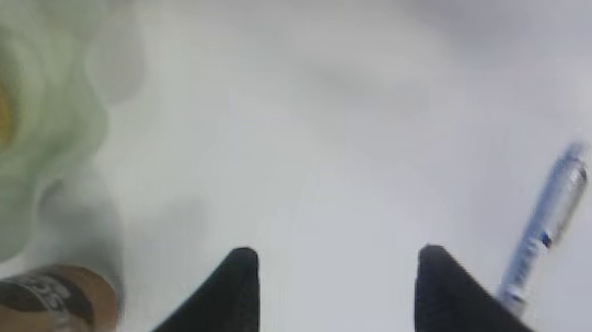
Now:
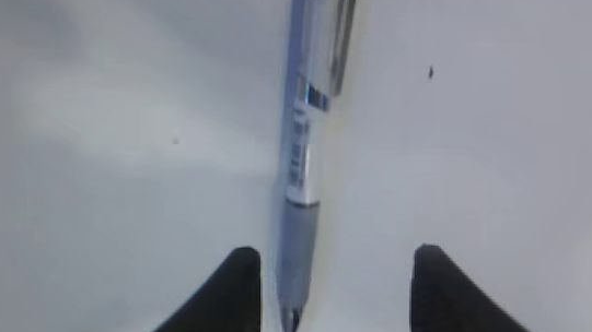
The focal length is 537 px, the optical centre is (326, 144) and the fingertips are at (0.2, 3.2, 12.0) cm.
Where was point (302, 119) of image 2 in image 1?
[533, 249]
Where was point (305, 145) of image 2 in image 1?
[531, 264]
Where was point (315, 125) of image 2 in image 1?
[540, 254]
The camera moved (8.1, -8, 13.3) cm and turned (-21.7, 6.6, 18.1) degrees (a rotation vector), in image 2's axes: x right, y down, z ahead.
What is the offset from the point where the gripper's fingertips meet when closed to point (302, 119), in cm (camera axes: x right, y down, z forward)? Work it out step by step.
In image 1: (533, 249)
Lens distortion: small
With the camera's turn undone = (533, 249) rotated by (21.7, -6.6, -18.1) degrees = (458, -13)
Parallax in x = 458 - 302 = 156 px
Pixels from centre = 458 - 326 = 132 px
Depth = (focal length * move right - pixels from centre * move ahead) / parallax = (537 * 8.1 - 132 * 13.3) / 156 = (4349.7 - 1755.6) / 156 = 2594.1 / 156 = 16.6 cm
Right of the camera = (x - centre x) * depth / focal length = (302 - 326) * 16.6 / 537 = -0.7 cm
Down from the camera = (y - centre y) * depth / focal length = (119 - 144) * 16.6 / 537 = -0.8 cm
Offset = (right, down, depth) - fingertips = (-0.7, -0.8, 16.6) - (0.2, 3.2, 12.0) = (-0.9, -4.0, 4.6) cm
Between the fingers? no
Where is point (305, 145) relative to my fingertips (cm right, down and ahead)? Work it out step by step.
In image 1: (531, 264)
Lens distortion: small
With the camera's turn undone = (531, 264) rotated by (21.7, -6.6, -18.1) degrees = (459, 2)
Parallax in x = 459 - 305 = 154 px
Pixels from centre = 459 - 326 = 133 px
Depth = (focal length * move right - pixels from centre * move ahead) / parallax = (537 * 8.1 - 133 * 13.3) / 154 = (4349.7 - 1768.9) / 154 = 2580.8 / 154 = 16.8 cm
Right of the camera = (x - centre x) * depth / focal length = (305 - 326) * 16.8 / 537 = -0.7 cm
Down from the camera = (y - centre y) * depth / focal length = (145 - 144) * 16.8 / 537 = 0.0 cm
Offset = (right, down, depth) - fingertips = (-0.7, 0.0, 16.8) - (0.2, 3.2, 12.0) = (-0.9, -3.2, 4.8) cm
Between the fingers? no
